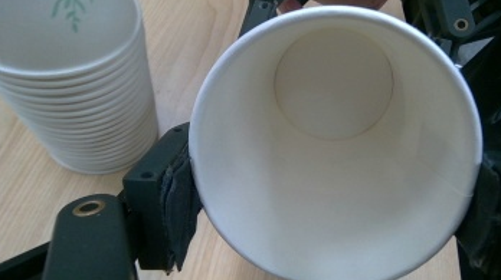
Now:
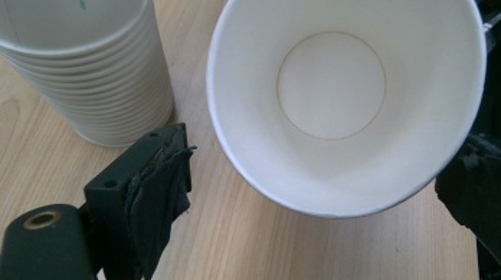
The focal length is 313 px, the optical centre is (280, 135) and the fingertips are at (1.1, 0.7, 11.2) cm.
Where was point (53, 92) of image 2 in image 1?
[33, 114]
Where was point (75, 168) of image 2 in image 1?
[48, 196]
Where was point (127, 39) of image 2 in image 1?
[116, 64]
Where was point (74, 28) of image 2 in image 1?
[62, 49]
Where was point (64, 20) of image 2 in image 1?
[53, 42]
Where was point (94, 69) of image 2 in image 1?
[78, 92]
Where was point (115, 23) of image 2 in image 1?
[105, 48]
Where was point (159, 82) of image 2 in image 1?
[143, 109]
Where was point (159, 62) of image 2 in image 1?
[145, 89]
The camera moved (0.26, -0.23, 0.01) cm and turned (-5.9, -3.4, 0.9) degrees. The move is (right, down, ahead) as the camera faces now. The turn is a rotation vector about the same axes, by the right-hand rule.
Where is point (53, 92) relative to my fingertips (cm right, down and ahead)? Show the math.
In image 1: (33, 114)
Lens distortion: small
With the camera's turn undone = (33, 114) rotated by (5.9, 3.4, -0.9) degrees = (59, 87)
Shift in x = 59 - 53 = 6 px, too small to triangulate
Estimated depth ≈ 15.2 cm
Right of the camera = (x - centre x) · depth / focal length = (53 - 280) · 15.2 / 313 = -11.0 cm
Down from the camera = (y - centre y) · depth / focal length = (92 - 135) · 15.2 / 313 = -2.1 cm
From the fingertips = (right, down, depth) - fingertips = (-11.0, -2.1, 15.2) - (1.1, 0.7, 11.2) = (-12.1, -2.8, 4.0) cm
If I closed now, would that point be between the fingertips? no
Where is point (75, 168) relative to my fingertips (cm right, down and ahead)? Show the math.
In image 1: (48, 196)
Lens distortion: small
With the camera's turn undone = (48, 196) rotated by (5.9, 3.4, -0.9) degrees = (79, 165)
Shift in x = 79 - 75 = 4 px, too small to triangulate
Estimated depth ≈ 20.2 cm
Right of the camera ≈ -13.4 cm
Down from the camera ≈ 2.2 cm
From the fingertips = (right, down, depth) - fingertips = (-13.4, 2.2, 20.2) - (1.1, 0.7, 11.2) = (-14.5, 1.5, 9.0) cm
If I closed now, would that point be between the fingertips? no
